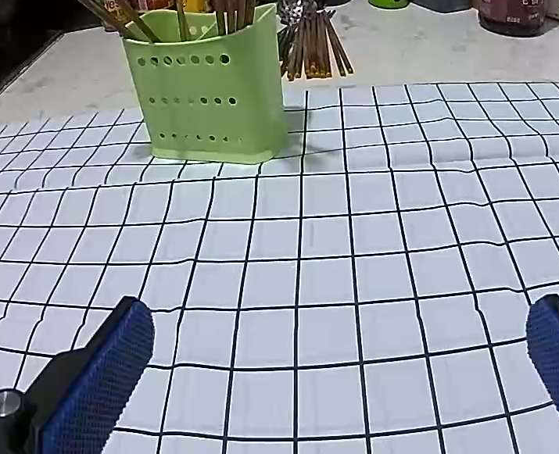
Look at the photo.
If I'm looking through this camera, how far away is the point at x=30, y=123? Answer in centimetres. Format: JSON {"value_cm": 60.3}
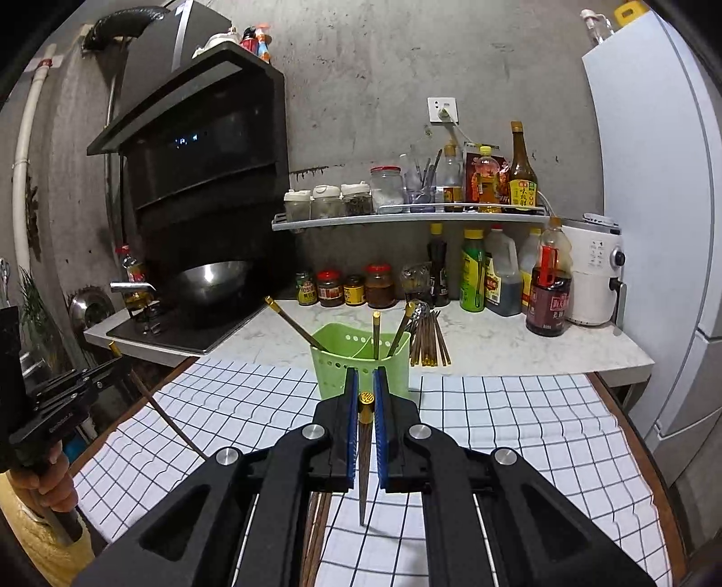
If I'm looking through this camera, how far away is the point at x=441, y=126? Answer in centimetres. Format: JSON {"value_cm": 68.4}
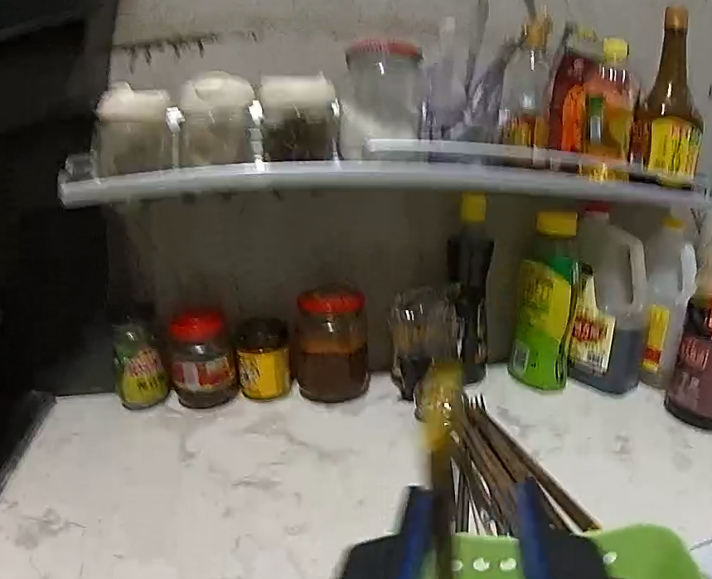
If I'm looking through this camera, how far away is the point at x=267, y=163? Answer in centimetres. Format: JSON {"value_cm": 53.2}
